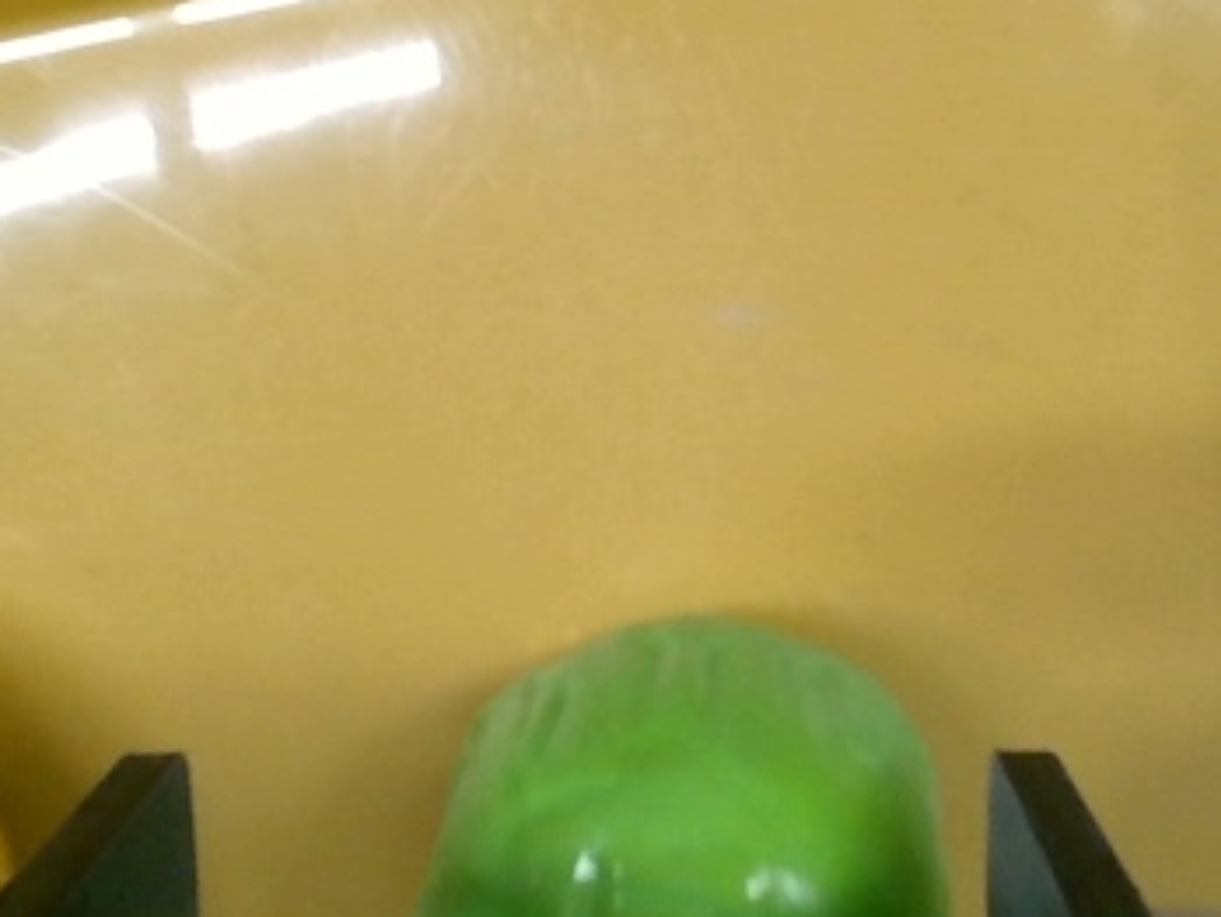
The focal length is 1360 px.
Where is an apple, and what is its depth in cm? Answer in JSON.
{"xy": [680, 897], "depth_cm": 14.6}
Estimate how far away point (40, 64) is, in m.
0.21
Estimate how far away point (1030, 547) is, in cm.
20.4
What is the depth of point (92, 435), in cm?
21.3
